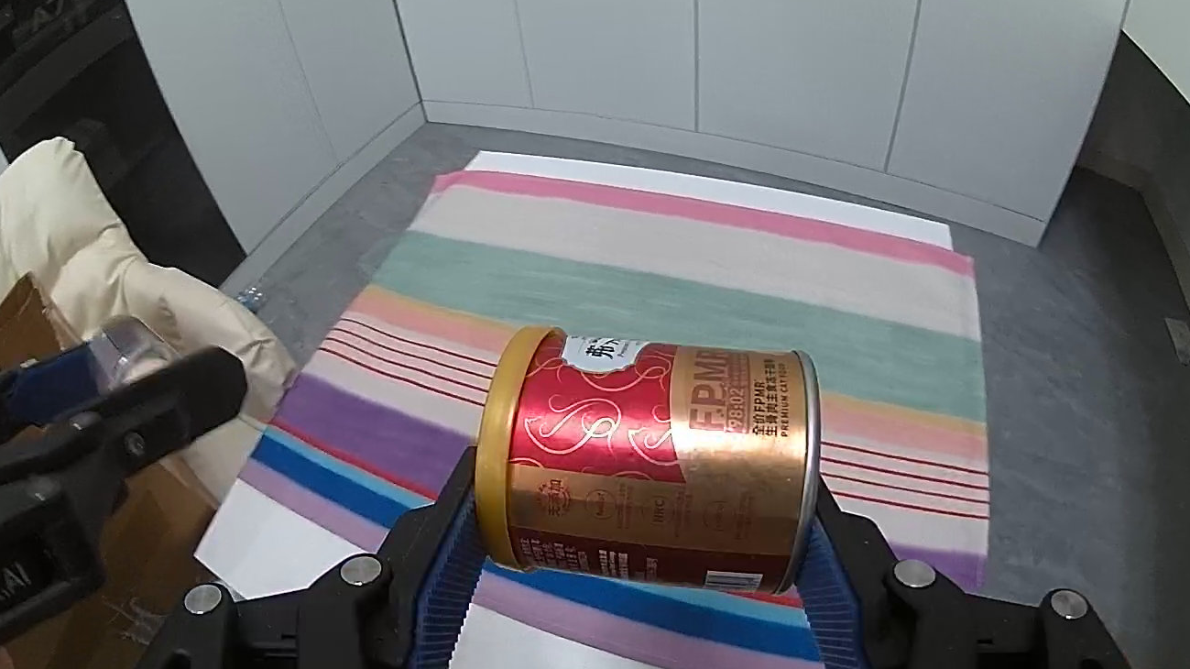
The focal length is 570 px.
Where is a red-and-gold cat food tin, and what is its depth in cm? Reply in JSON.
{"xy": [620, 459], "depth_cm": 9.7}
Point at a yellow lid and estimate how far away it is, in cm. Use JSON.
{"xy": [493, 447], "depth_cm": 10.0}
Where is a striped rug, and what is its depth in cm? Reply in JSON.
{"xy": [514, 240], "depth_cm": 54.0}
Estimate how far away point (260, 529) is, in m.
0.344
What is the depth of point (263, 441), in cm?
39.5
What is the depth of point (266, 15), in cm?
99.2
